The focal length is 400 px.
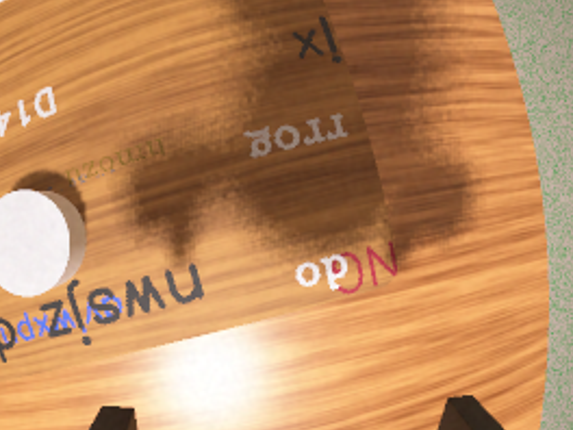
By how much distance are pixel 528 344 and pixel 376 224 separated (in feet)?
0.37

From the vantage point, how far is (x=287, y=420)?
0.17 metres

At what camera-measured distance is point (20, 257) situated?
13.3 cm

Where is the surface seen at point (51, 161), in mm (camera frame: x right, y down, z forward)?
(-100, -27, 152)

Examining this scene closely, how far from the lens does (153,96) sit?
157 mm

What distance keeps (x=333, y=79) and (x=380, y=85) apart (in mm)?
22

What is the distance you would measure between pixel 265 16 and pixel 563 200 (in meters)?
1.31

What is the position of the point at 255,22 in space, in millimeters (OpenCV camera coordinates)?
(-11, -84, 162)

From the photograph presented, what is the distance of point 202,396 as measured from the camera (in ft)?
0.53

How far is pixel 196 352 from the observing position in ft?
0.53

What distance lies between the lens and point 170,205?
158mm

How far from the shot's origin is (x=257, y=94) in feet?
0.53

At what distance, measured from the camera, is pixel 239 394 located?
0.16 m
